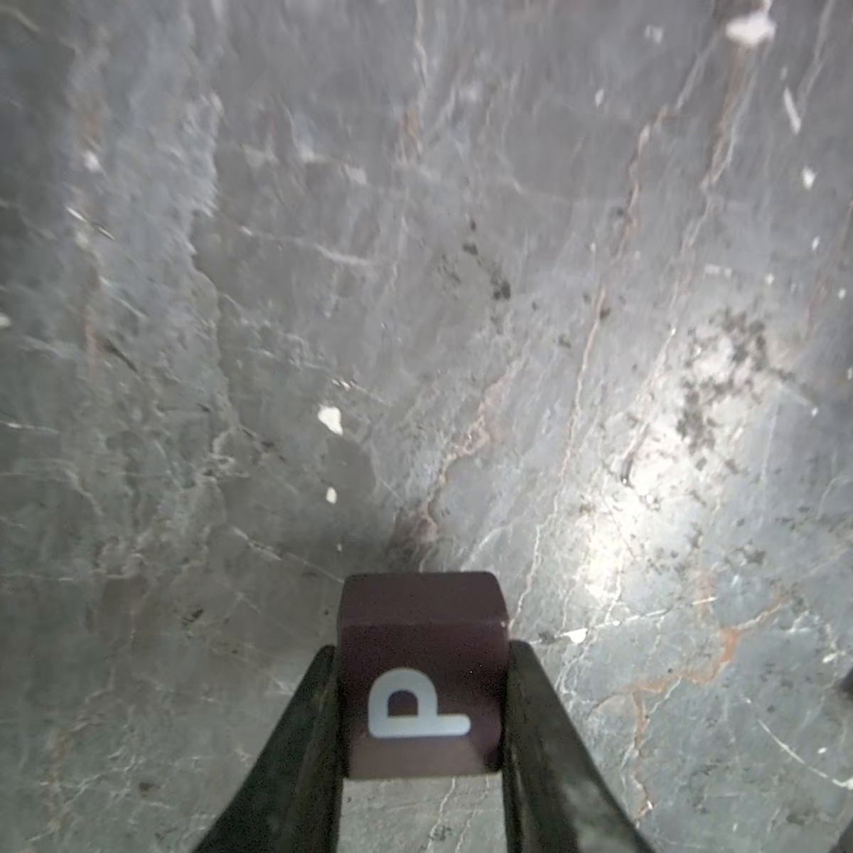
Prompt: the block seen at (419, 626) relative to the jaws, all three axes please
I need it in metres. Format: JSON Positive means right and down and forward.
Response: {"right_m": -0.001, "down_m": -0.021, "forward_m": -0.006}

